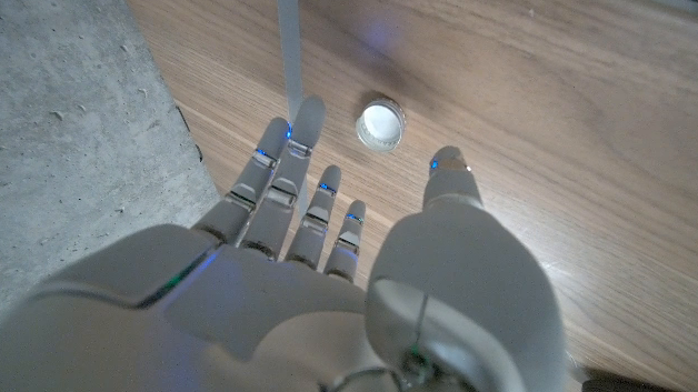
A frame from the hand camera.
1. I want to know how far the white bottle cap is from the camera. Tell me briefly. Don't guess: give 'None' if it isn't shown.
Somewhere near 0.198 meters.
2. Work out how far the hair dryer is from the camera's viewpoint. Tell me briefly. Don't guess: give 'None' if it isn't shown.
None
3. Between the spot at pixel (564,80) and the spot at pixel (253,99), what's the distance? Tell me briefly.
About 0.254 meters apart.
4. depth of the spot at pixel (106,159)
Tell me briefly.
The depth is 0.315 meters.
